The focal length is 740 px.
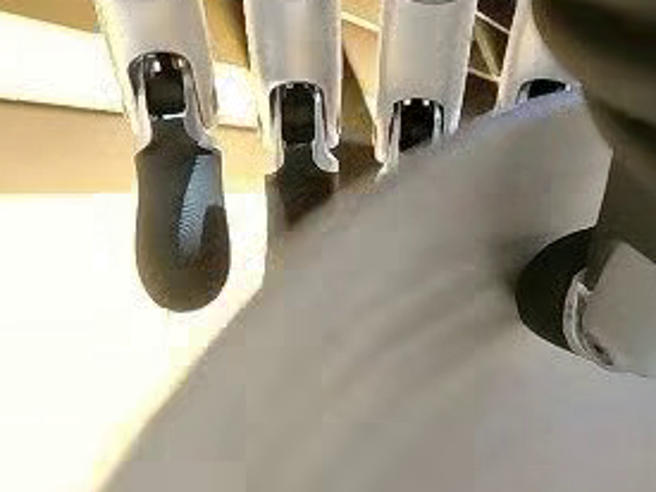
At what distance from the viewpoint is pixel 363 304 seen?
4.30 inches

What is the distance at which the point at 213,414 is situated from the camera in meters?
0.096

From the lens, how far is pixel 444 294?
12.0cm

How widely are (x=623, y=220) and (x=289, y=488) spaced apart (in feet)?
0.187

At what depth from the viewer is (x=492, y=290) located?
0.126 meters

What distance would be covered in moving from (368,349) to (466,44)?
0.061m

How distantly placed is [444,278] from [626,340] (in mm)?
31

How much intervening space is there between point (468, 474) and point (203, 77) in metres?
0.085

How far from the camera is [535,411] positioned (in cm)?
13.6

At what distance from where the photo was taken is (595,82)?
6.8 cm

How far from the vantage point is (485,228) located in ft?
0.402

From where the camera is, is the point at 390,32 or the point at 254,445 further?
the point at 390,32

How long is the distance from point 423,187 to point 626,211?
3.6cm

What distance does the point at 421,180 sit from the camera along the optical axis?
11.3cm

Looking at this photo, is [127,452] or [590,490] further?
[590,490]

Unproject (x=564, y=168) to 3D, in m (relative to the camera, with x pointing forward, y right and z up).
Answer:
(0.129, 0.041, 0.013)

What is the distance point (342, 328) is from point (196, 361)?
23 mm

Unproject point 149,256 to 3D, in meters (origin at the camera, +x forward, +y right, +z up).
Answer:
(0.132, -0.032, -0.002)

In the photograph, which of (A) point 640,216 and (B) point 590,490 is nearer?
(A) point 640,216

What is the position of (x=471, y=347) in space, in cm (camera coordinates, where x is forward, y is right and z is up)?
(12.5, 2.4, -1.7)

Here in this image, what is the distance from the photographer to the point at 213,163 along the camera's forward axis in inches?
5.55
